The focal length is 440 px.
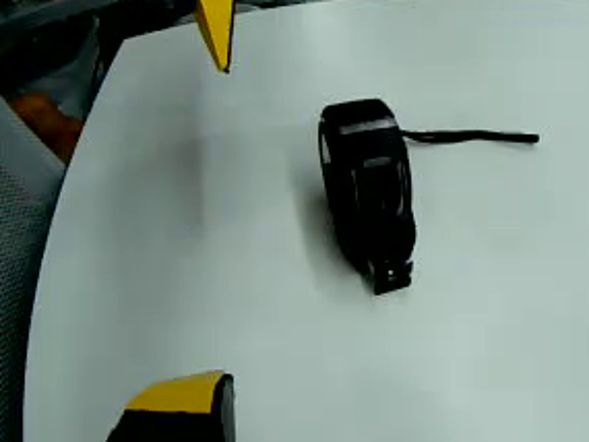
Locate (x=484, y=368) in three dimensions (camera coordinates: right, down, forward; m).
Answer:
(0.102, 0.087, 0.221)

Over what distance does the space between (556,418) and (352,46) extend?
0.439 meters

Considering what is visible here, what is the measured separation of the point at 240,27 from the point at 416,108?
0.296 meters

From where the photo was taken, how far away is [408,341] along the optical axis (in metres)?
0.242

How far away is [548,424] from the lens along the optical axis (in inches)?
7.51

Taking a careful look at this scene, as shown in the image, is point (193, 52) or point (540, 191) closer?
point (540, 191)

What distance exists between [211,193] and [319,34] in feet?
0.933

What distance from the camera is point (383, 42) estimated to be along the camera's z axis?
0.485 meters

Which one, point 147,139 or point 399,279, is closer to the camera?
point 399,279

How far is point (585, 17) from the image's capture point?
20.63 inches

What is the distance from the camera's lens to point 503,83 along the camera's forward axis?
404 millimetres

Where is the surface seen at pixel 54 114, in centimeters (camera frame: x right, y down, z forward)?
(-46.2, -17.4, 71.4)

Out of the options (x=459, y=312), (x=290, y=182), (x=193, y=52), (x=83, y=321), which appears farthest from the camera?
(x=193, y=52)

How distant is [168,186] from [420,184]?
8.09 inches

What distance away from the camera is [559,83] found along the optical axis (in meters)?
0.397

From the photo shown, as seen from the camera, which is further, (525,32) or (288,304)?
(525,32)

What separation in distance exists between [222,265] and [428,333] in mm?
142

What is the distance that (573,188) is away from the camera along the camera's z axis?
0.297m

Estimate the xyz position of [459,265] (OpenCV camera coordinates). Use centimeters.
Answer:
(10.6, 3.0, 26.9)

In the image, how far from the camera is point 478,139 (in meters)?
0.349

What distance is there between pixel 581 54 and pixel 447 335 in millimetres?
440

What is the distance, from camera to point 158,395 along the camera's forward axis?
10.9cm

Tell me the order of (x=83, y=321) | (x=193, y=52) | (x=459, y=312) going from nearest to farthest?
(x=459, y=312), (x=83, y=321), (x=193, y=52)
